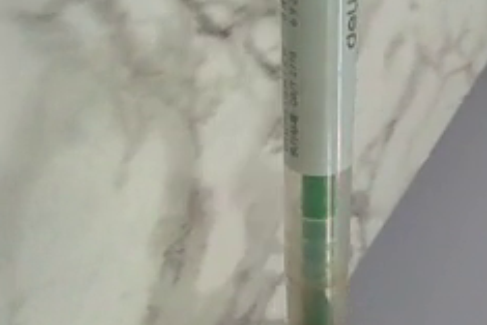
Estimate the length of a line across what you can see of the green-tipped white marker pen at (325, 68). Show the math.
True size ~ 1.0 cm
Edges: (282, 68), (355, 68)
Size in pixels = 355 - 282 = 73 px
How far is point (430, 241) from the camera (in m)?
0.547
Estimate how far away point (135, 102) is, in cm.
22.0
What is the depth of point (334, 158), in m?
0.120
